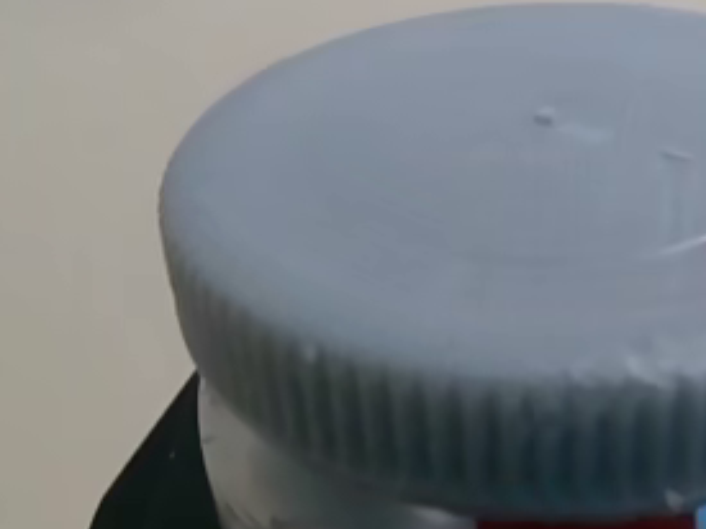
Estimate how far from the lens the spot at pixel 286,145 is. around 3.2 inches
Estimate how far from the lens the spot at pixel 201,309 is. around 2.8 inches
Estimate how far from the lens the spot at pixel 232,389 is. around 2.8 inches
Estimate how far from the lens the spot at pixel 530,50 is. around 3.5 inches
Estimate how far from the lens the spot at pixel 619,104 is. around 3.2 inches
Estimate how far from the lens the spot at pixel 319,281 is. around 2.6 inches
